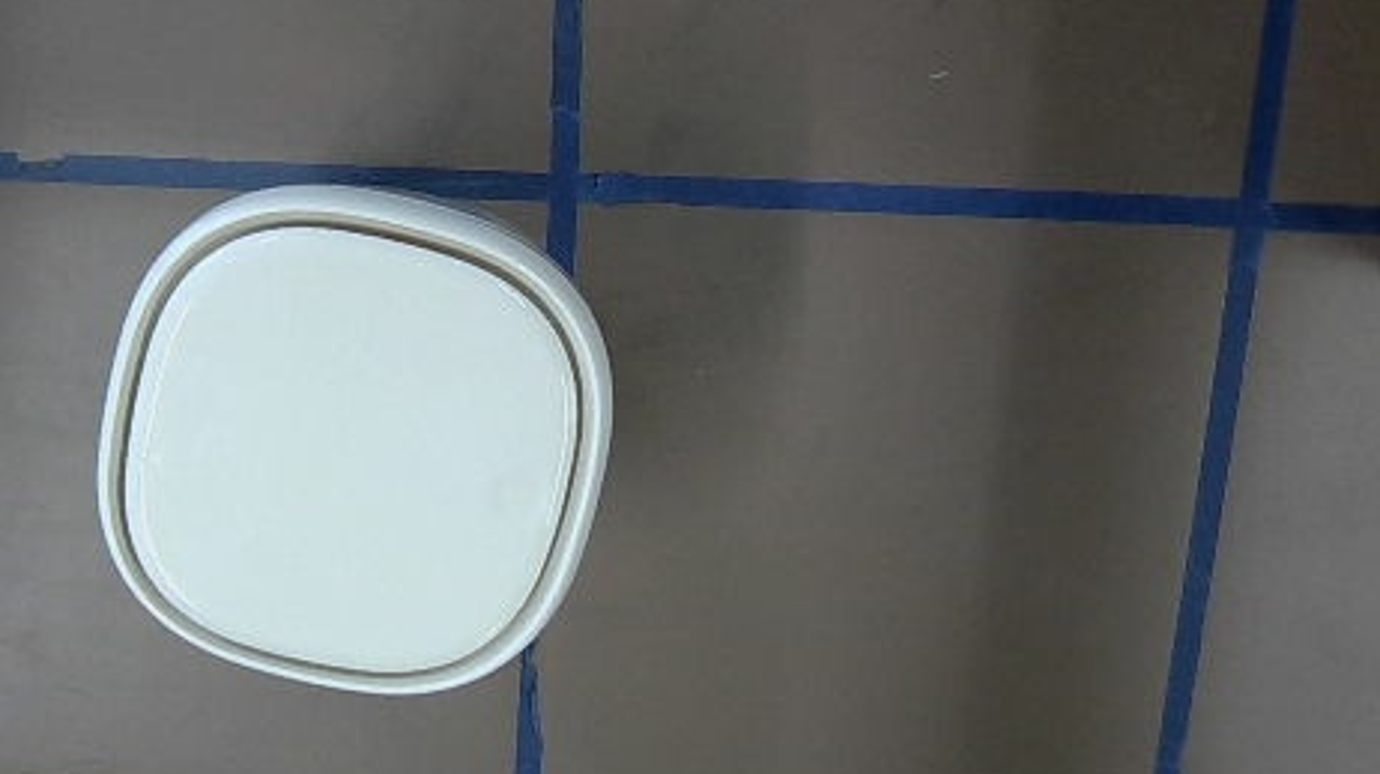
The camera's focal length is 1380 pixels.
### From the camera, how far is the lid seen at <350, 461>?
It's 35.8 centimetres away.

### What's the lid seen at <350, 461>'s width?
The lid seen at <350, 461>: about 12.9 centimetres.

